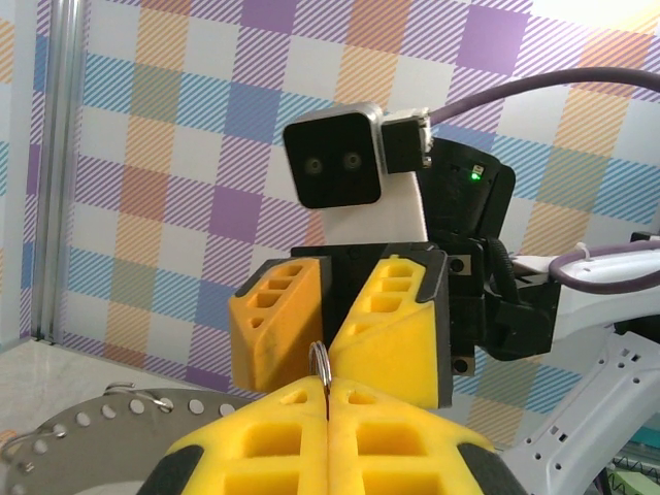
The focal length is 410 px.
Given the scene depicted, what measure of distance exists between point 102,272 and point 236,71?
17.83 inches

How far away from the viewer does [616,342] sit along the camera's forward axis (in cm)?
39.0

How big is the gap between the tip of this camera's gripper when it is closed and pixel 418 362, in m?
0.037

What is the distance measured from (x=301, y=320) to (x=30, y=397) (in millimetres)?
630

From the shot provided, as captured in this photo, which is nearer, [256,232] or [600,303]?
[600,303]

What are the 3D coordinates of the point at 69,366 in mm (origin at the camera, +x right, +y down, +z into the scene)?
(-426, 197, 671)

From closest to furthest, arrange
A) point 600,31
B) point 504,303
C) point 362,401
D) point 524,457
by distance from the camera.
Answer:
point 362,401 < point 504,303 < point 524,457 < point 600,31

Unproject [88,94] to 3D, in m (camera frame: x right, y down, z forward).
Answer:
(-0.419, -0.275, 0.713)

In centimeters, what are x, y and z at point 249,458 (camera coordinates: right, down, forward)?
(-1.1, 3.2, 6.1)

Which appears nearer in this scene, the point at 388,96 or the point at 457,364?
the point at 457,364

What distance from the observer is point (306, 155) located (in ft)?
0.591

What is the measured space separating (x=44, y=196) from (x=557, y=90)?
87.9 cm

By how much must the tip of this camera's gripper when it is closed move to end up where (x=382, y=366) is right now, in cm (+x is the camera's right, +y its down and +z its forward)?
(1.5, -0.2, 2.0)

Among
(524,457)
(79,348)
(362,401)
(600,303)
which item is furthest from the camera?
(79,348)

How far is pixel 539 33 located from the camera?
602 mm

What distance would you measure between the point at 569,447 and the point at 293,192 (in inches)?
20.22

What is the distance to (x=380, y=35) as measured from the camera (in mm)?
630

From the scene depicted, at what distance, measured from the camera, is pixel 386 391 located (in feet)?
0.375

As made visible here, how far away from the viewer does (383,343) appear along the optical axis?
4.46 inches

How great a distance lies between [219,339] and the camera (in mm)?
764

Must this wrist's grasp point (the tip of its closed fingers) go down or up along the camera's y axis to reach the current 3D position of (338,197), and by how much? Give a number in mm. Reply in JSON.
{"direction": "up", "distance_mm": 59}

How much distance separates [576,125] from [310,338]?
0.647 meters

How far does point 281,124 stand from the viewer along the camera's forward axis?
0.678 m

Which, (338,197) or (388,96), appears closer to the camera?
(338,197)

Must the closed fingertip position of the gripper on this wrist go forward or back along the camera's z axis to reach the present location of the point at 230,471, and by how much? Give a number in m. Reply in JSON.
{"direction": "back", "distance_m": 0.034}

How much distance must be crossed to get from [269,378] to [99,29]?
792mm

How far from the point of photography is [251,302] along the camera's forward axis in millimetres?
144
